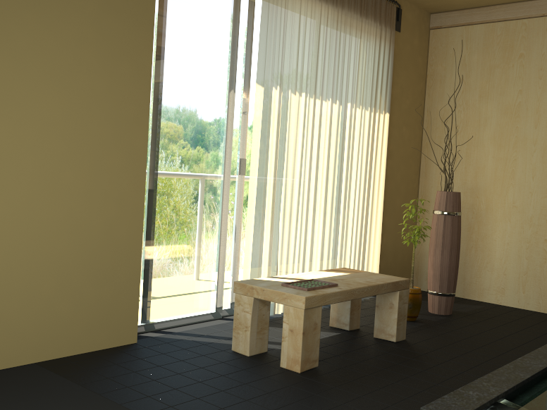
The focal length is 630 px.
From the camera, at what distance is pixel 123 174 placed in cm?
345

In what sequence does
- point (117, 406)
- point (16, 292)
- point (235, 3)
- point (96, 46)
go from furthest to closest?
point (235, 3), point (96, 46), point (16, 292), point (117, 406)

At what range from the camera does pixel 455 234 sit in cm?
492

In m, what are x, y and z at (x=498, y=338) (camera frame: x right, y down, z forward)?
(1.53, 0.91, 4.30)

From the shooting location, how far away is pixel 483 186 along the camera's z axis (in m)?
5.66

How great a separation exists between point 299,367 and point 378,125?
8.89ft

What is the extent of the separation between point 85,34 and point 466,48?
379 centimetres

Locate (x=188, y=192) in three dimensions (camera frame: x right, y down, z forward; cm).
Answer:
(-55, -8, 406)

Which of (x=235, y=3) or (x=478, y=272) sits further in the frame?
(x=478, y=272)

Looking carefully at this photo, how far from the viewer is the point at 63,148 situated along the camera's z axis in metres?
3.17

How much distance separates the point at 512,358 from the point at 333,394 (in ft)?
4.75

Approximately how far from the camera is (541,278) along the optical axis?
5335mm

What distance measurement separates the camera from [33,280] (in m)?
3.10

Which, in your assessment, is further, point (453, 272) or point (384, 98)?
point (384, 98)

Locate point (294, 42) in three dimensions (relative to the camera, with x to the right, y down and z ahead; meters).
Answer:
(0.15, -1.15, 4.43)

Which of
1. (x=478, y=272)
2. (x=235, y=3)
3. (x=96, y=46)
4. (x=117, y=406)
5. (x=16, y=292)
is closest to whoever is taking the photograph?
(x=117, y=406)

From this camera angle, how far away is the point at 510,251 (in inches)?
217

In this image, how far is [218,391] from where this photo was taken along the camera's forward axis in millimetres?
2910

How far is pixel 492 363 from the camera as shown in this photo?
12.1 feet

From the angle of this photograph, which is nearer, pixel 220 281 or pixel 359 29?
pixel 220 281

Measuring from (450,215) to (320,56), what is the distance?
5.24 feet

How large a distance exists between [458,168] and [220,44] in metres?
2.74

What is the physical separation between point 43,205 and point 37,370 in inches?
31.8
